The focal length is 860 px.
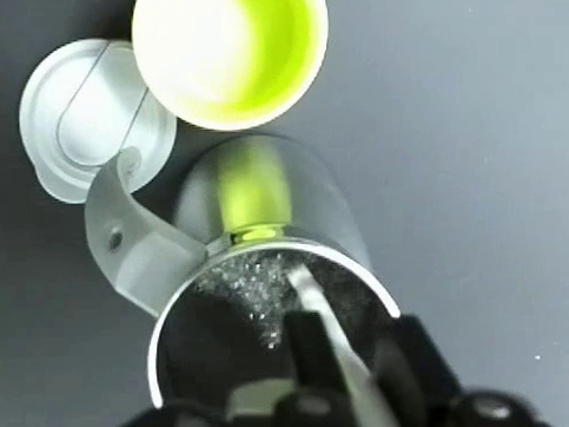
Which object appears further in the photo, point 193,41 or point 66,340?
point 66,340

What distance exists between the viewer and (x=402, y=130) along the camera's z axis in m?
0.494

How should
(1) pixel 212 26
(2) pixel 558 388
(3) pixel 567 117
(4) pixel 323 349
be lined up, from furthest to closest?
(2) pixel 558 388 → (3) pixel 567 117 → (1) pixel 212 26 → (4) pixel 323 349

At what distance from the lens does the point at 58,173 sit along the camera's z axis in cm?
47.7

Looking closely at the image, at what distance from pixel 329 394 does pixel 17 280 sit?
403 mm

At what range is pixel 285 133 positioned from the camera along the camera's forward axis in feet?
1.609

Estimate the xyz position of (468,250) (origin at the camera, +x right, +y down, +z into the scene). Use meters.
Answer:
(0.105, 0.022, 0.511)

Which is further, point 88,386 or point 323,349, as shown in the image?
point 88,386

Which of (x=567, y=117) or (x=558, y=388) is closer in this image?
(x=567, y=117)

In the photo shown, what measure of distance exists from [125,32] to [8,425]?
0.819 ft

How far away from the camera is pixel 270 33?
1.486 ft

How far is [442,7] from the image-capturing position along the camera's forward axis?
481mm

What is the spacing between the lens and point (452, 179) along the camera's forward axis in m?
0.502

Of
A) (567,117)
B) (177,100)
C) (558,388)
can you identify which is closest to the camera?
(177,100)

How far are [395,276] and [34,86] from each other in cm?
23.2

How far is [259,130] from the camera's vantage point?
491mm

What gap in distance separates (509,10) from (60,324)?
0.308 meters

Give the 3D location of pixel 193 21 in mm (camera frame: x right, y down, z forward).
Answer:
(-49, -101, 463)

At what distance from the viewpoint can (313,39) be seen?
397 mm

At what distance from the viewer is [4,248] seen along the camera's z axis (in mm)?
494

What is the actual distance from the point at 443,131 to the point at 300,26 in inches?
4.88

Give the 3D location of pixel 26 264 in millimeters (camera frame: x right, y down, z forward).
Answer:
(-152, 30, 497)

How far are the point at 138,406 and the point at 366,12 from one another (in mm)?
266
